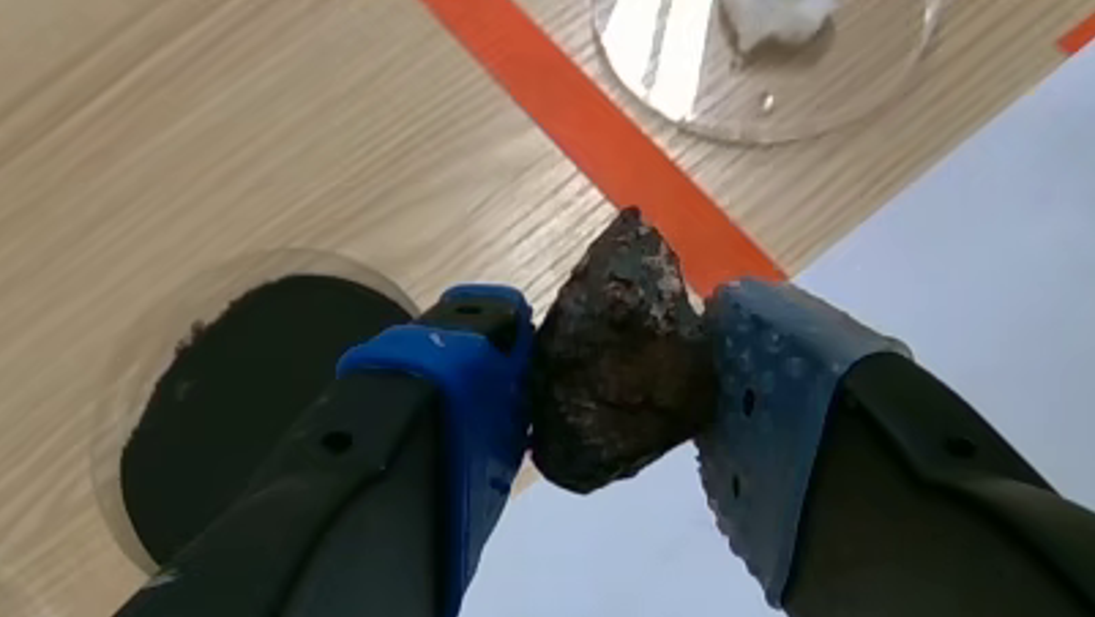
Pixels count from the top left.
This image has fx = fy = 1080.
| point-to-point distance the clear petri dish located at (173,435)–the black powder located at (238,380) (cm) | 2.1 |
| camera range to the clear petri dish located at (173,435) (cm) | 26.4 |
